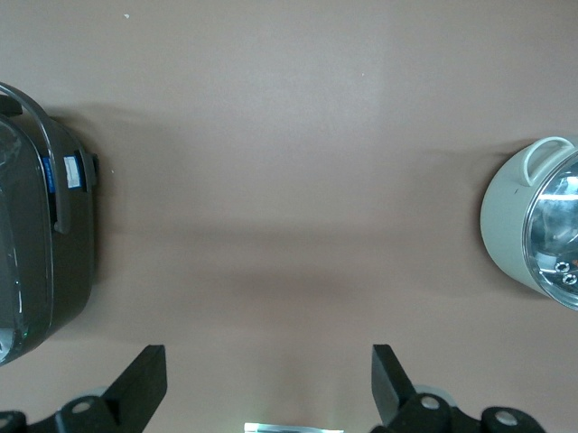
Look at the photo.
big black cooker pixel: <36, 226>
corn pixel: corn not visible
